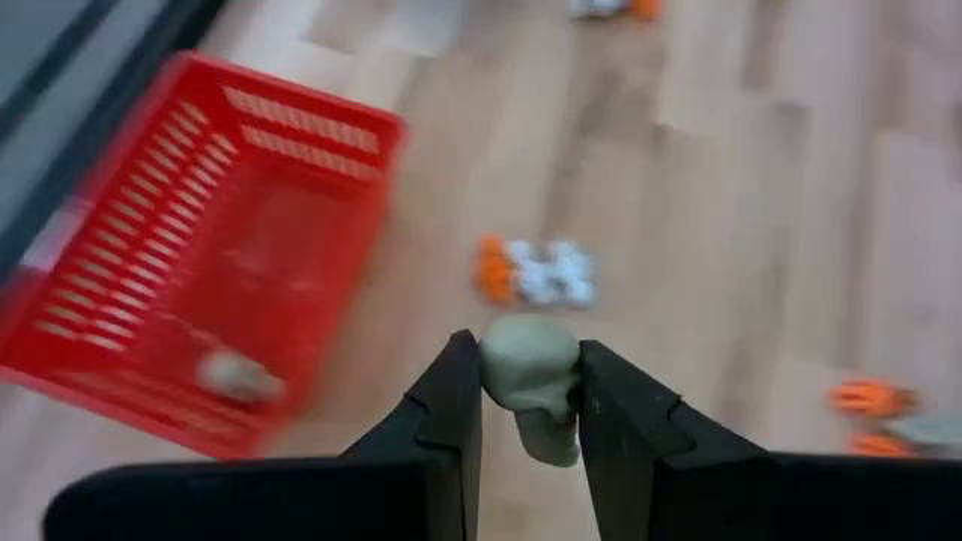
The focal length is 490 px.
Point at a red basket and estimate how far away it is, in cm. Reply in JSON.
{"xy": [208, 263], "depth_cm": 24.7}
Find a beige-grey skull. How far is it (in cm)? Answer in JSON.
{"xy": [529, 346], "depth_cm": 9.8}
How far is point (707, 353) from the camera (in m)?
0.245
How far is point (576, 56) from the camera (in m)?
0.299
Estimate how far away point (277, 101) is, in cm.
22.5
